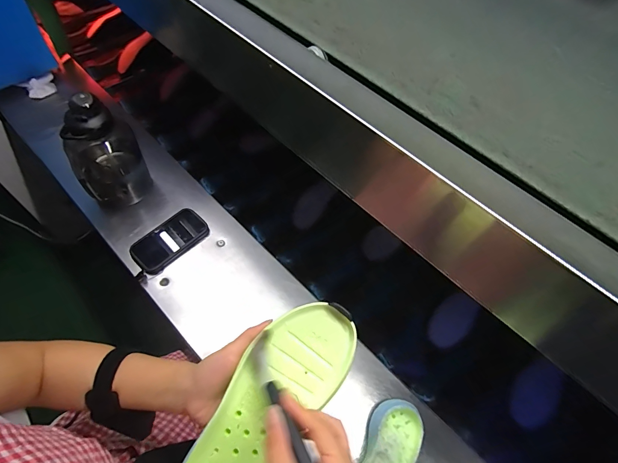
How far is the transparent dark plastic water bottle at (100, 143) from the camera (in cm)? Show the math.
Endpoints: (79, 92), (127, 207)
Real size ≈ 25.6 cm
Size in the image = √((127 − 79)² + (207 − 92)²) = 125 px
Focal length ≈ 340 px
Distance = focal length × real size / size in the image = 340 × 25.6 / 125 = 69.6 cm
